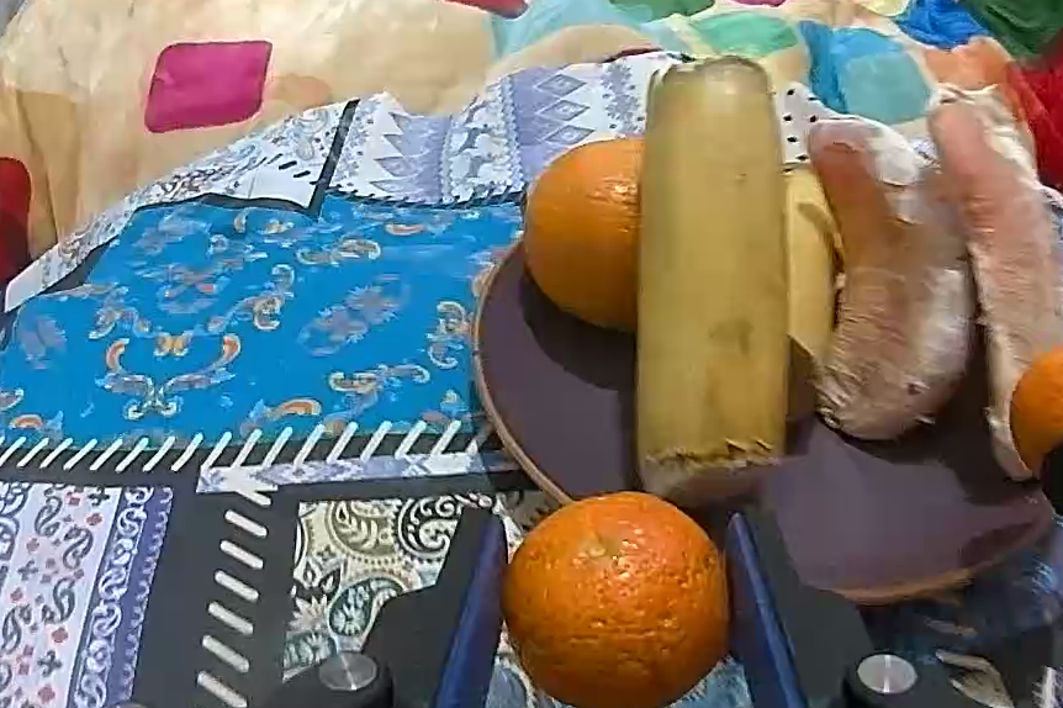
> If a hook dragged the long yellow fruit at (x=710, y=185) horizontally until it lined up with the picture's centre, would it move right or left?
left
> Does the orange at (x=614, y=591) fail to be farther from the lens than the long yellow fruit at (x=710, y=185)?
yes
